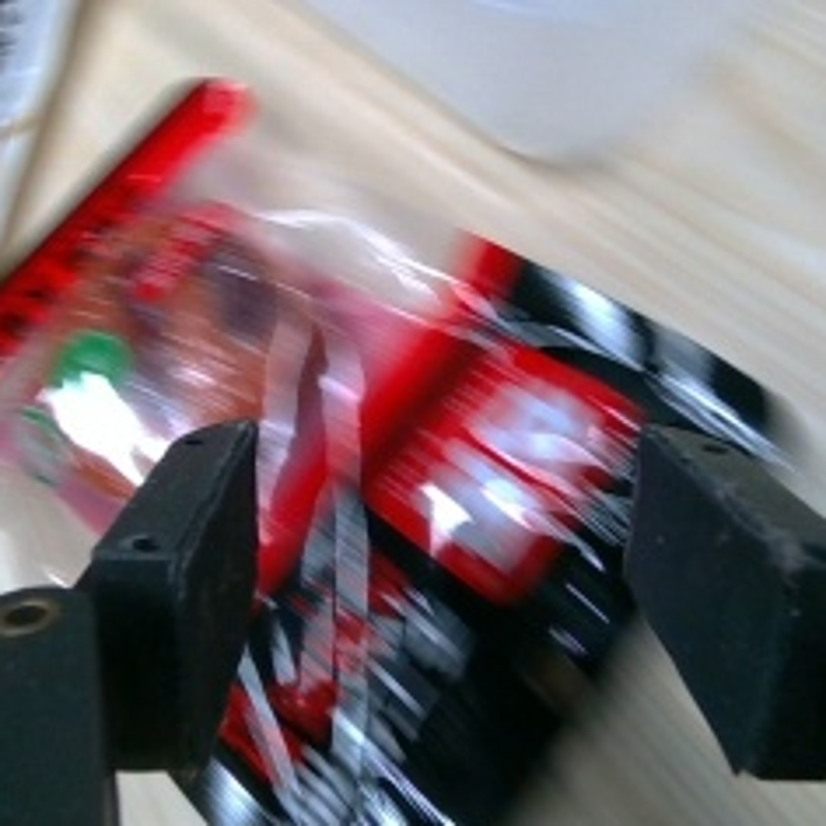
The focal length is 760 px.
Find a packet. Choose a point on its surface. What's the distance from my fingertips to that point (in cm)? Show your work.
Where the fingertips would meet: at (430, 464), depth ~ 11.2 cm
Packet: at (239, 288), depth ~ 15.5 cm
Ahead = object depth - fingertip depth = 15.5 - 11.2 = 4.3 cm
Right of the fingertips ~ -3.5 cm
Down from the fingertips ~ -3.3 cm
Straight-line distance = sqrt(ahead**2 + right**2 + down**2) = sqrt(4.3**2 + (-3.5)**2 + (-3.3)**2) = 6.5 cm
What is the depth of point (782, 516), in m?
0.073
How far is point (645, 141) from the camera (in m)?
0.165
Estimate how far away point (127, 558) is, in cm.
6.8
